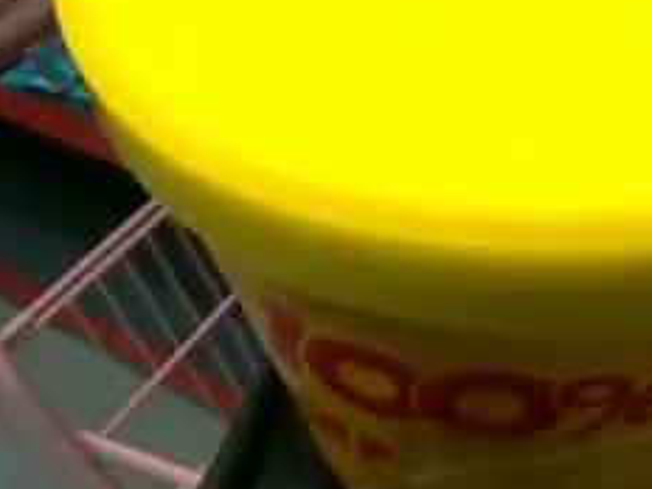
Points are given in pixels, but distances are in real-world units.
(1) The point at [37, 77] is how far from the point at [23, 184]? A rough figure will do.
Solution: 0.8 meters.
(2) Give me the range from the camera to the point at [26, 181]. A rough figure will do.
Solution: 2.0 meters.
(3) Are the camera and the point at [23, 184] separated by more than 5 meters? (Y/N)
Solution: N.
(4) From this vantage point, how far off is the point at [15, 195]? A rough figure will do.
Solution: 2.1 meters.
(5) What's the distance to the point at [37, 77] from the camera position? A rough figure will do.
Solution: 1.3 meters.
